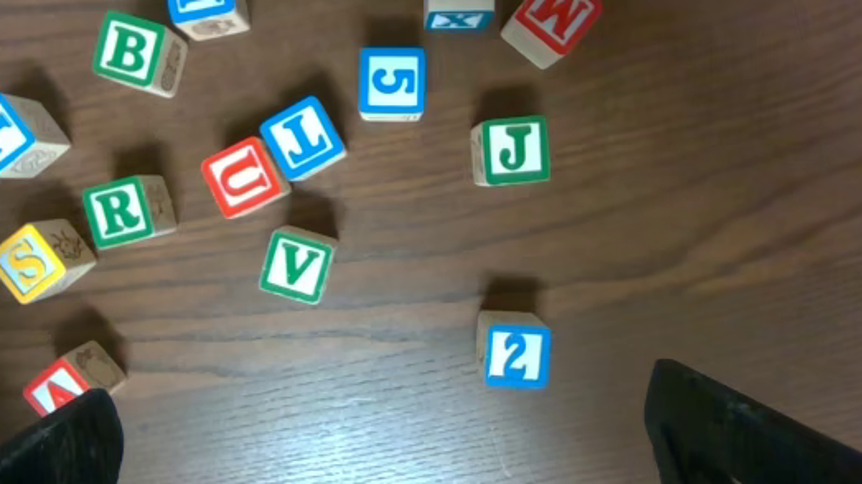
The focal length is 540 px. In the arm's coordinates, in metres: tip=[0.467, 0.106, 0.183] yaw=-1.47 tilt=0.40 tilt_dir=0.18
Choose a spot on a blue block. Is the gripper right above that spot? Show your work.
Blue block: pixel (299, 132)
Going straight down, the gripper lands at: (379, 284)
Error right in the image ≈ -0.037 m
Error up in the image ≈ 0.075 m
Image right, in the arm's axes = (cos(yaw), sin(yaw)) = (cos(-1.47), sin(-1.47)) = (0.101, -0.995)
Image up, in the arm's axes = (-sin(yaw), cos(yaw)) = (0.995, 0.101)
Move = error right × image right + error up × image up = -0.037 × (0.101, -0.995) + 0.075 × (0.995, 0.101) = (0.071, 0.044) m
Target = tip + move = (0.467, 0.106) + (0.071, 0.044) = (0.538, 0.150) m
Length of the move = √(0.071² + 0.044²) = 0.084 m
Lined up (within 0.02 m)? 0.084 ≥ 0.02, so no
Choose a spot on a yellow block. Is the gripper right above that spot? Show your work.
Yellow block: pixel (25, 262)
Going straight down, the gripper lands at: (379, 284)
Error right in the image ≈ -0.172 m
Error up in the image ≈ 0.012 m
Image right, in the arm's axes = (cos(yaw), sin(yaw)) = (cos(-1.47), sin(-1.47)) = (0.101, -0.995)
Image up, in the arm's axes = (-sin(yaw), cos(yaw)) = (0.995, 0.101)
Move = error right × image right + error up × image up = -0.172 × (0.101, -0.995) + 0.012 × (0.995, 0.101) = (-0.005, 0.172) m
Target = tip + move = (0.467, 0.106) + (-0.005, 0.172) = (0.462, 0.278) m
Length of the move = √((-0.005)² + 0.172²) = 0.172 m
Lined up (within 0.02 m)? 0.172 ≥ 0.02, so no
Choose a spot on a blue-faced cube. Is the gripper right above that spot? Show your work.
Blue-faced cube: pixel (391, 65)
Going straight down, the gripper lands at: (379, 284)
Error right in the image ≈ 0.006 m
Error up in the image ≈ 0.106 m
Image right, in the arm's axes = (cos(yaw), sin(yaw)) = (cos(-1.47), sin(-1.47)) = (0.101, -0.995)
Image up, in the arm's axes = (-sin(yaw), cos(yaw)) = (0.995, 0.101)
Move = error right × image right + error up × image up = 0.006 × (0.101, -0.995) + 0.106 × (0.995, 0.101) = (0.106, 0.005) m
Target = tip + move = (0.467, 0.106) + (0.106, 0.005) = (0.573, 0.111) m
Length of the move = √(0.106² + 0.005²) = 0.106 m
Lined up (within 0.02 m)? 0.106 ≥ 0.02, so no
